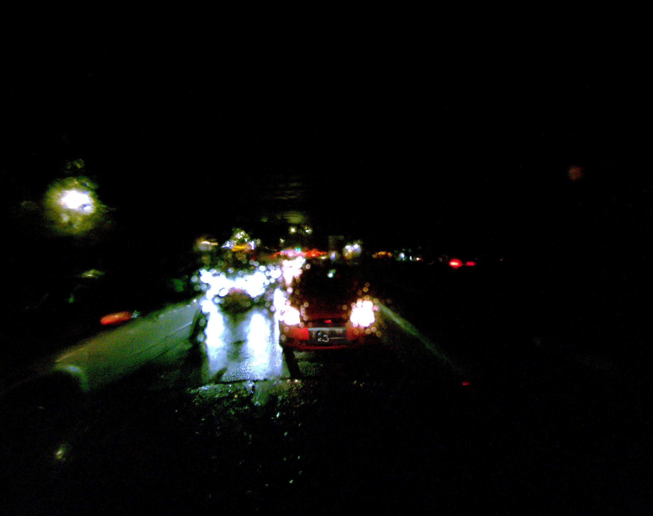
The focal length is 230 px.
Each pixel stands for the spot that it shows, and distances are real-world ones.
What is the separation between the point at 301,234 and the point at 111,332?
72.6 m

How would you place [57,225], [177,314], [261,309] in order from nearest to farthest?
[177,314], [261,309], [57,225]

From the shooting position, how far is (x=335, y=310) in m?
3.76

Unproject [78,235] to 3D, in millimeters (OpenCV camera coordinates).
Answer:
(-12044, -1186, 11088)

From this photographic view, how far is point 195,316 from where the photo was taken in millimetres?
4184

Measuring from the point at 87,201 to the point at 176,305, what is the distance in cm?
1502

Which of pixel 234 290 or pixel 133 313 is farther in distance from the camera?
pixel 234 290

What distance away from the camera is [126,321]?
2552mm

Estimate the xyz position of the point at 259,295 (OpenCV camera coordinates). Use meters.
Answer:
(-2.48, 1.27, 8.38)

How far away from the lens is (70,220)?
10.7 m

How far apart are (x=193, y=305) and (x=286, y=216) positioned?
15113mm

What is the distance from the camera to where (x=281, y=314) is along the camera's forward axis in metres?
4.03

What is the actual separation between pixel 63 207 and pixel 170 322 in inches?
485

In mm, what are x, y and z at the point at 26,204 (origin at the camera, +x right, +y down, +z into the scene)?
(-11997, -2215, 9115)

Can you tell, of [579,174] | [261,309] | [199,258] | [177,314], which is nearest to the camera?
[579,174]

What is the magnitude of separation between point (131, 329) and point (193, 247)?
20.9 meters

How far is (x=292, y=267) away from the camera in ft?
115

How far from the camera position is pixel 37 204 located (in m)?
9.49

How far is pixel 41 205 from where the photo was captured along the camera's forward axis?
9.62 meters

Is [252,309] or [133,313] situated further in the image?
[252,309]

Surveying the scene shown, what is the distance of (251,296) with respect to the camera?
829 cm

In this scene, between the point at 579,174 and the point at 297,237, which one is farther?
the point at 297,237

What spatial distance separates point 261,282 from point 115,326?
589 cm
